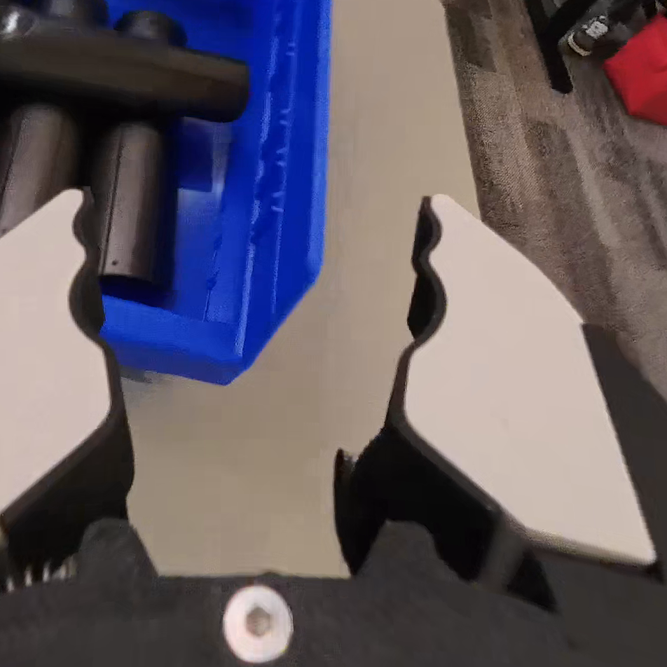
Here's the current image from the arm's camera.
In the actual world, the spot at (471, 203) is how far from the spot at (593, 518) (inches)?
13.0 in.
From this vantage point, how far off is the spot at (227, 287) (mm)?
240 mm.
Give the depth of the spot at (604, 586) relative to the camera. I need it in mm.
66 mm.
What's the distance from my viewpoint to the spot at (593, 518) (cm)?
7.1 cm.
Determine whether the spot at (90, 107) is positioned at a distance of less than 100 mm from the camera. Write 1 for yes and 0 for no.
0
